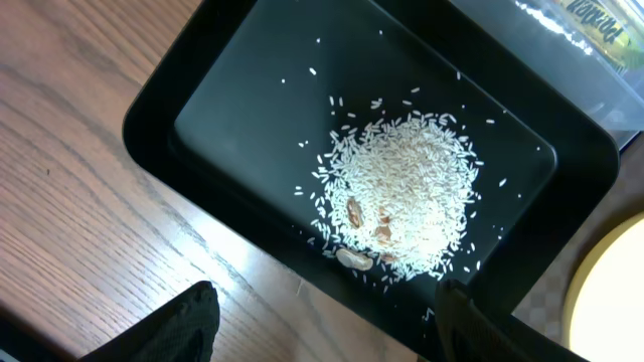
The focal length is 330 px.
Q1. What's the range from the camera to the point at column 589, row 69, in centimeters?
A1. 22.4

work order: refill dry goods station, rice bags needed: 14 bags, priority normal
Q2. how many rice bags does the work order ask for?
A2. it asks for 14 bags.

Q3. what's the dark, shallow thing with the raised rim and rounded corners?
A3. it's a black tray.

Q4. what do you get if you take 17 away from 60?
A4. it's 43

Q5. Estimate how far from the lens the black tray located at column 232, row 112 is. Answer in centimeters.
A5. 22.8

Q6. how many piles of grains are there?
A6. just one

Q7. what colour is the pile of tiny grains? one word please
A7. white

